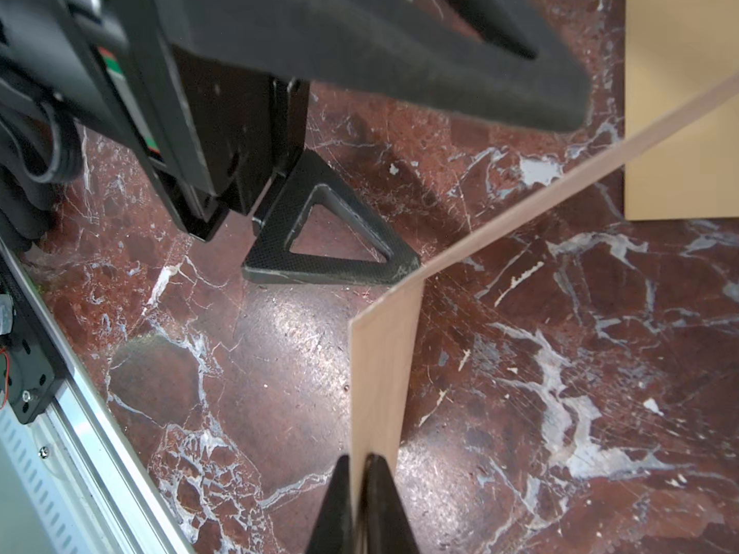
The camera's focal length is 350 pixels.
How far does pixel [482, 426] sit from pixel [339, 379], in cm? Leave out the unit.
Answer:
9
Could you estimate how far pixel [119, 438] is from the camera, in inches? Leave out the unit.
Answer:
11
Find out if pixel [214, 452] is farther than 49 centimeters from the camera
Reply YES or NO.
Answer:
NO
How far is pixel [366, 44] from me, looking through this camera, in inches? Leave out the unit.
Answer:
2
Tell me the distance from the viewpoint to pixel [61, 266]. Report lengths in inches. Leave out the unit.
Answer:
12
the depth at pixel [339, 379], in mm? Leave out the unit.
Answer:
221
